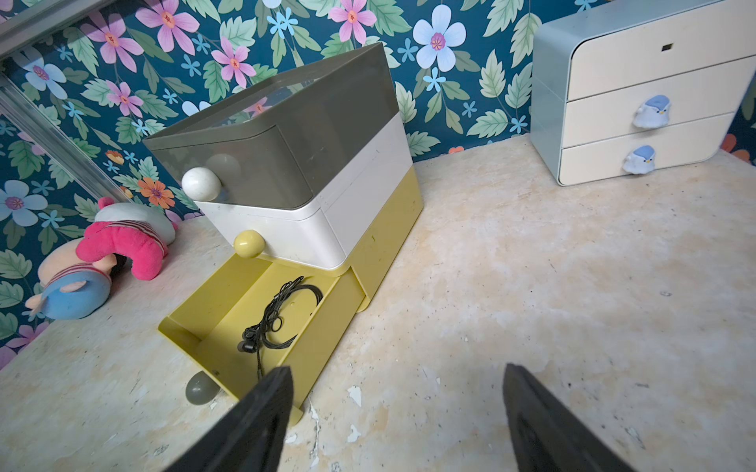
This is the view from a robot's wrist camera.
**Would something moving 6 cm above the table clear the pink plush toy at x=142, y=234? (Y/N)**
N

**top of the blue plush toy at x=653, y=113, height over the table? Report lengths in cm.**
approximately 9.0 cm

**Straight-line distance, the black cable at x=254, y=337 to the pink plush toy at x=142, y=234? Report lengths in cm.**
approximately 36.1 cm

